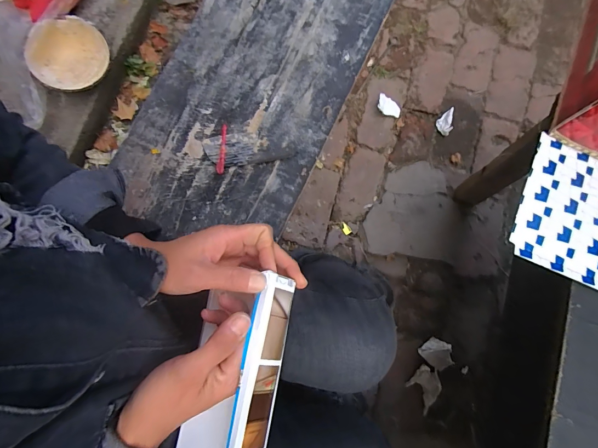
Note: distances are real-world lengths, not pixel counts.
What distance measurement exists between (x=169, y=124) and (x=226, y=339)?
2.616 feet

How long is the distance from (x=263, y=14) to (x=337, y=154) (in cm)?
47.2

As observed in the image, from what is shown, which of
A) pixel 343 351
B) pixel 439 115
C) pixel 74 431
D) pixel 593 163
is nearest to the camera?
pixel 74 431

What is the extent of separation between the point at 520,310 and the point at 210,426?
41.8 cm

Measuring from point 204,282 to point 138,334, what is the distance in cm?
6.3

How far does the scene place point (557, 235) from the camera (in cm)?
35.8

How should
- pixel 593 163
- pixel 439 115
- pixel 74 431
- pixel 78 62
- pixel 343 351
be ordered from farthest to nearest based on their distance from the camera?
pixel 439 115 → pixel 78 62 → pixel 593 163 → pixel 343 351 → pixel 74 431

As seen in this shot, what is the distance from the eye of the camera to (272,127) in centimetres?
91.2

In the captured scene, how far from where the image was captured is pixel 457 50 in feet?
3.199

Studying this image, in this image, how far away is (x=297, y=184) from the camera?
879 millimetres

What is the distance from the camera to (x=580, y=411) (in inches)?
12.68

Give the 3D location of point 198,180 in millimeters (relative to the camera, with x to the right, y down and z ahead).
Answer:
(-266, -116, 883)

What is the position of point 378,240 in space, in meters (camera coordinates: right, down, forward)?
(0.209, 0.042, 0.872)

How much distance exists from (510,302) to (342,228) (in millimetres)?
462

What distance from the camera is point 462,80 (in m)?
0.949

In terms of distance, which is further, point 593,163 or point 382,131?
point 382,131

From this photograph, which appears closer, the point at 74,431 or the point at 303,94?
the point at 74,431

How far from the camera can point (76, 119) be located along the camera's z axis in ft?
2.677

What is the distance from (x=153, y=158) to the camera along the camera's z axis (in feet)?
2.935

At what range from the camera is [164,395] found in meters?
0.251

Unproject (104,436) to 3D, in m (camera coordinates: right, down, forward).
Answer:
(-0.150, 0.164, 0.259)

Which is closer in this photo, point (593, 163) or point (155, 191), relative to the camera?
point (593, 163)

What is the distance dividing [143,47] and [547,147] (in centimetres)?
100.1
